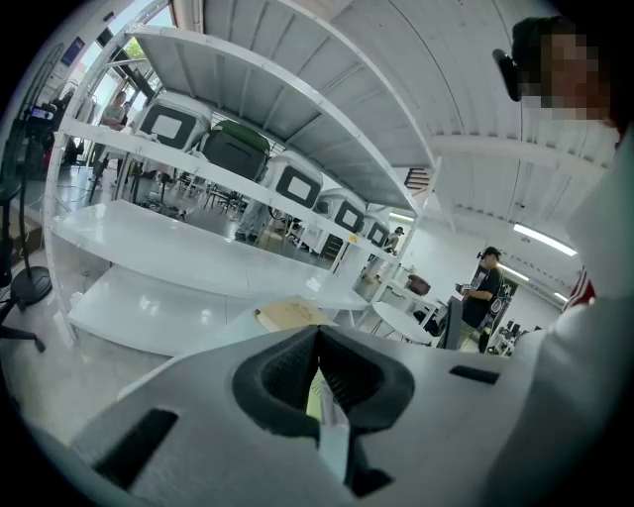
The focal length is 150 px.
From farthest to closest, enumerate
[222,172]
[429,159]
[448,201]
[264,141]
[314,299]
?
[448,201], [429,159], [314,299], [264,141], [222,172]

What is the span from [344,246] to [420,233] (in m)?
4.08

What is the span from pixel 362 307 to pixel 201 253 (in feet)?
3.52

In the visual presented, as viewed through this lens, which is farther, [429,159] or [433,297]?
[433,297]

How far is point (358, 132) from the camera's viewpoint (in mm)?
527

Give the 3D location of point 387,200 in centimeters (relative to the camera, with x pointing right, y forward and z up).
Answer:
(60.8, 115.3, 42.5)

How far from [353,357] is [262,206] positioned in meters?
2.69

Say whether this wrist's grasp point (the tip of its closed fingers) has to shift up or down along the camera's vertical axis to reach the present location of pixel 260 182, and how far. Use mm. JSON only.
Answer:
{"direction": "up", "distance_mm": 379}

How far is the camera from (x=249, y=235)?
2.54 m

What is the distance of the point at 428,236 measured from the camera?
13.127 ft

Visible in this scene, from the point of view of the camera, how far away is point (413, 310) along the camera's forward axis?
234.9 centimetres

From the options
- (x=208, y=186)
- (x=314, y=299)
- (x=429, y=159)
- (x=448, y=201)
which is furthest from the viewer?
(x=208, y=186)

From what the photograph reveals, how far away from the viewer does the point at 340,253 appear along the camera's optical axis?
159.3 centimetres

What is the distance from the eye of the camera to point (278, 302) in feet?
1.60

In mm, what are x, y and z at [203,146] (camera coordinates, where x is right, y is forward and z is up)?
(-461, 448, 431)

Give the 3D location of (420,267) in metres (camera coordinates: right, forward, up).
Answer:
(3.169, 3.956, -0.524)

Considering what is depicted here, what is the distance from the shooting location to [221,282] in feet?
1.69

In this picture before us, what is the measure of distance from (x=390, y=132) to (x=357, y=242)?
885 millimetres

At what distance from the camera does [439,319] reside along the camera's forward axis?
204.6 cm

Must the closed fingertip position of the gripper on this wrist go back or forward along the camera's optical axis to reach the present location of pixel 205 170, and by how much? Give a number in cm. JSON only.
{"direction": "forward", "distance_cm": 24.2}

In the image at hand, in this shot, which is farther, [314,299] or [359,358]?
[314,299]

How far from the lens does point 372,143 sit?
3.582 feet

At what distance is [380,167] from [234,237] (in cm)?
252.6

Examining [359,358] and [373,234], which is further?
[373,234]

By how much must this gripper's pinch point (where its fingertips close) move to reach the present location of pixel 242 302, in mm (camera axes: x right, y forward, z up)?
(-325, 475, -171)

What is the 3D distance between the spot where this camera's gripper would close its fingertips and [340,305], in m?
0.85

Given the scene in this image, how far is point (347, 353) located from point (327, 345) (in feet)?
0.07
